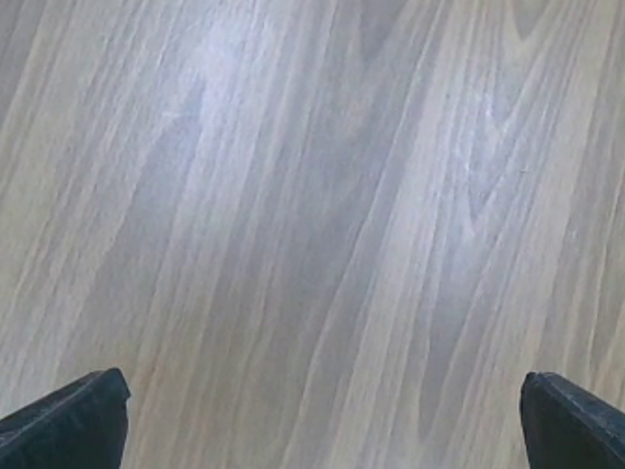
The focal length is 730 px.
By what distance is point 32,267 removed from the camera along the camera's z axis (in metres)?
0.288

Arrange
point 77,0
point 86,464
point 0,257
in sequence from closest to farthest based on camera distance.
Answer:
1. point 86,464
2. point 0,257
3. point 77,0

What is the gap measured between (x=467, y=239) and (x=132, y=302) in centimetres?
14.5

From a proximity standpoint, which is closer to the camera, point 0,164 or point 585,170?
point 0,164

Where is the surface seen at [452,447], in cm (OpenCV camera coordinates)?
(6.0, 9.2, 30.3)

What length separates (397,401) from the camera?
0.303 meters

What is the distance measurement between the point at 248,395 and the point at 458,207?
12.3 centimetres

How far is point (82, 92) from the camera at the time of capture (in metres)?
0.303

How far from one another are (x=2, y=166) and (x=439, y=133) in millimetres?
181

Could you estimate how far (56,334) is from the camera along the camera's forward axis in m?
0.285

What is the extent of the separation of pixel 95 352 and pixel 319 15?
0.560 ft

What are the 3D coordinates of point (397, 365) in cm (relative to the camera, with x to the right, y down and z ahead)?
(3.6, 5.6, 30.6)

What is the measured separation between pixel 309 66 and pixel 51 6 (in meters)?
0.107

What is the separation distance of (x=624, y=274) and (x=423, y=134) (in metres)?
0.115

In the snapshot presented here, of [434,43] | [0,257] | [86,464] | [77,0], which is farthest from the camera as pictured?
[434,43]

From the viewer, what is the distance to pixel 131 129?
0.304 meters

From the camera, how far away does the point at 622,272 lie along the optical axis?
33.1 cm

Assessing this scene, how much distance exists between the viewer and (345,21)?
0.328 m

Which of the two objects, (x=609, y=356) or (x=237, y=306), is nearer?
(x=237, y=306)

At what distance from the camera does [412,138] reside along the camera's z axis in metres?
0.324

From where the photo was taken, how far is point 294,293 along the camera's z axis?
11.95 inches

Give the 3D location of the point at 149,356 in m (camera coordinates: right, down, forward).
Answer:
(-0.064, 0.049, 0.289)

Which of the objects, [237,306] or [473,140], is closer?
[237,306]
